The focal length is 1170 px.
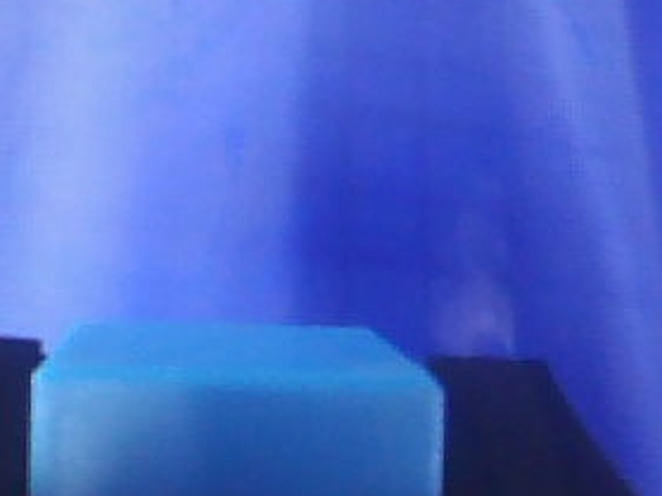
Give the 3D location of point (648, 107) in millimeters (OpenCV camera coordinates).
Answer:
(123, -55, 473)

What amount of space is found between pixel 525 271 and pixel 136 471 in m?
0.353

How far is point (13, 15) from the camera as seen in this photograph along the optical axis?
42.8 centimetres

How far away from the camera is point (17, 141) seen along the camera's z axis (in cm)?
40.4

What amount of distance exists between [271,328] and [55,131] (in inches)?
12.64

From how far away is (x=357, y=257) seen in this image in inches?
16.41

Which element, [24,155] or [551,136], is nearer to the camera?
[24,155]

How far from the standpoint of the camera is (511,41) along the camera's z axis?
0.482 m

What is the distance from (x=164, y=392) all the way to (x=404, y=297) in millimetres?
327

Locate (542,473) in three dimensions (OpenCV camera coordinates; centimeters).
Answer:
(1.6, 1.7, 9.6)

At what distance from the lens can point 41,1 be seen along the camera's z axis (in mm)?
434

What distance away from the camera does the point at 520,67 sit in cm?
47.7

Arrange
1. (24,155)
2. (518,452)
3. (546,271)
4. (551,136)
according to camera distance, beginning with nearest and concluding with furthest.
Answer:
(518,452)
(24,155)
(546,271)
(551,136)

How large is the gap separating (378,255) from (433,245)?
0.070ft

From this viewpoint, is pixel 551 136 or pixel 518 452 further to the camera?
pixel 551 136

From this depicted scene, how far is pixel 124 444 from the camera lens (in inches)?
3.50

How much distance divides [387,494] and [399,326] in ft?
1.036

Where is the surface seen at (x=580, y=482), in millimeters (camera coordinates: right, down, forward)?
(19, 18, 95)

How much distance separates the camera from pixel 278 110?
0.439 metres

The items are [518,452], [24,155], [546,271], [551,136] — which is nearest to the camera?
[518,452]

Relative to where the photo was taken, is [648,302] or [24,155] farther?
[648,302]

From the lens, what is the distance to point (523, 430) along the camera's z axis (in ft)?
0.334
